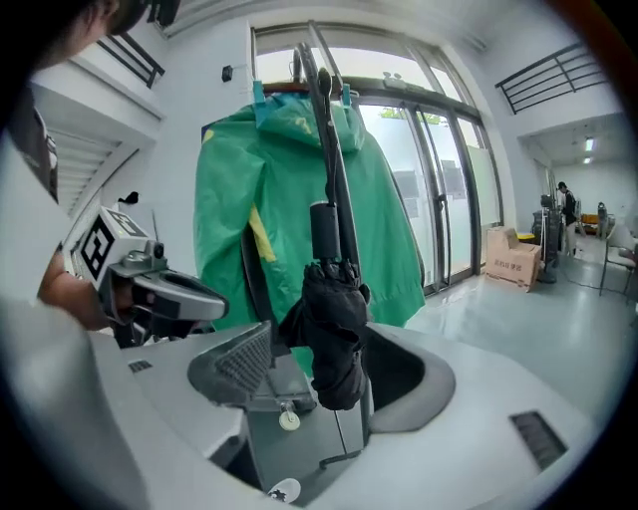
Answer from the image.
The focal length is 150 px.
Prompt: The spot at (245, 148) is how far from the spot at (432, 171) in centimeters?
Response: 214.1 cm

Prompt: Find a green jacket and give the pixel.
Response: (289, 199)

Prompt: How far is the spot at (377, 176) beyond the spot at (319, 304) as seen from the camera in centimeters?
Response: 19.7 cm

